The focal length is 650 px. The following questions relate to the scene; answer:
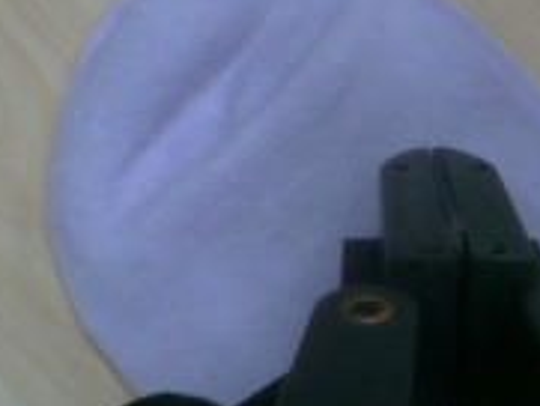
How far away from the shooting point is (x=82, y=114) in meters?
0.127

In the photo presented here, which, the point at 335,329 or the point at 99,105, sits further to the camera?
the point at 99,105

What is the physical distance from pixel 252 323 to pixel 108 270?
0.033m

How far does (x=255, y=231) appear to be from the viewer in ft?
0.330

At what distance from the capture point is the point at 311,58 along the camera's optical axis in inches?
4.52

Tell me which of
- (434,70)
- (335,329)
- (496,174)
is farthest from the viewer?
(434,70)

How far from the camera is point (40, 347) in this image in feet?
0.376

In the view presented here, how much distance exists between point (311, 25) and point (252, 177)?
38 mm

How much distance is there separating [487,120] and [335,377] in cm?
7.1

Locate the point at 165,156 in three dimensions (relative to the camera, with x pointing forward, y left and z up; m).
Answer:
(0.124, 0.019, 0.009)

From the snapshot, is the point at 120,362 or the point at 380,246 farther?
the point at 120,362

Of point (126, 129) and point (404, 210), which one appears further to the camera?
point (126, 129)

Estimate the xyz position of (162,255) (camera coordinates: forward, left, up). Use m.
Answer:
(0.111, 0.017, -0.008)

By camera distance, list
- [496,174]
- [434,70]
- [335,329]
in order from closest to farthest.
[335,329] < [496,174] < [434,70]

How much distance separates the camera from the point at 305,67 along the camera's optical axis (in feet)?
0.374

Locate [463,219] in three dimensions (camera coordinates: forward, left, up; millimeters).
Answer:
(77, -24, -2)

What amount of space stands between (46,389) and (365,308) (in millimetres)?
66

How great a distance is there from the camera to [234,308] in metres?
0.098

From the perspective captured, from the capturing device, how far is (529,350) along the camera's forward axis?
0.063 meters

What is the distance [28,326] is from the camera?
11.6 centimetres

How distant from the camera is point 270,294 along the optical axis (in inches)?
3.83

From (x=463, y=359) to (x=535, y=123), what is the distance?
0.217ft
